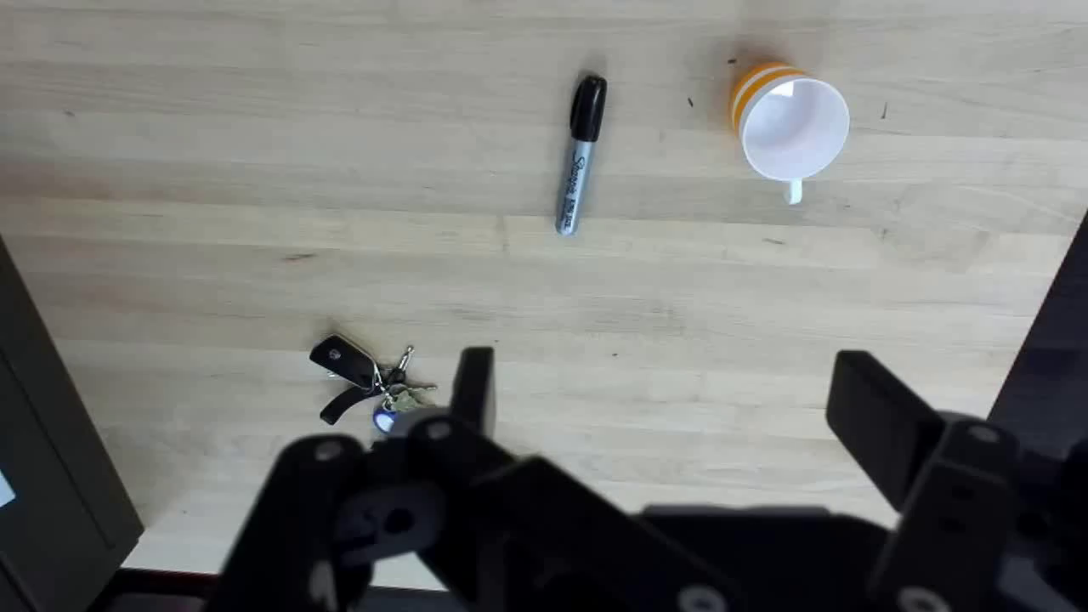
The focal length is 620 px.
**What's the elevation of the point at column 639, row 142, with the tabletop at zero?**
0.0 cm

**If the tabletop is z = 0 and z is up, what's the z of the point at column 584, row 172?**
1.7 cm

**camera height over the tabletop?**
53.8 cm

